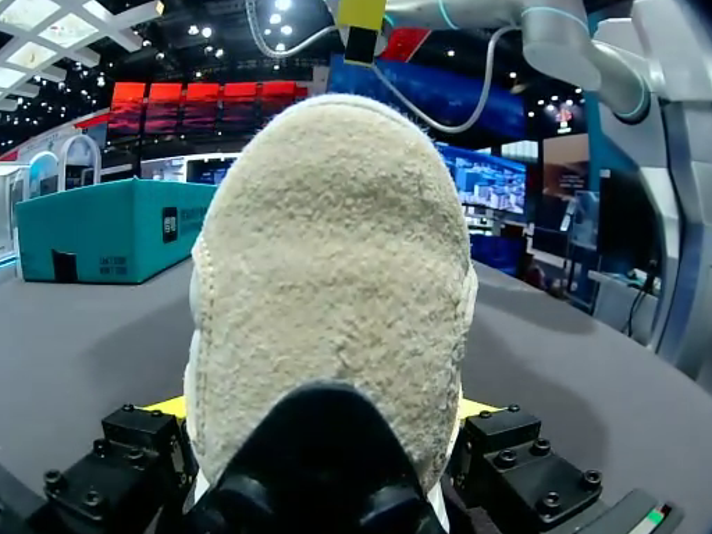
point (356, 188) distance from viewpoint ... 5.7 cm
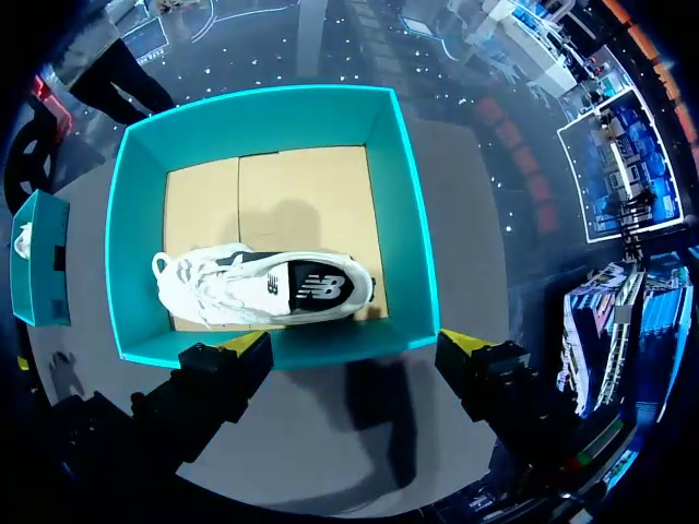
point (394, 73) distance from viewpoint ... 43.0 cm
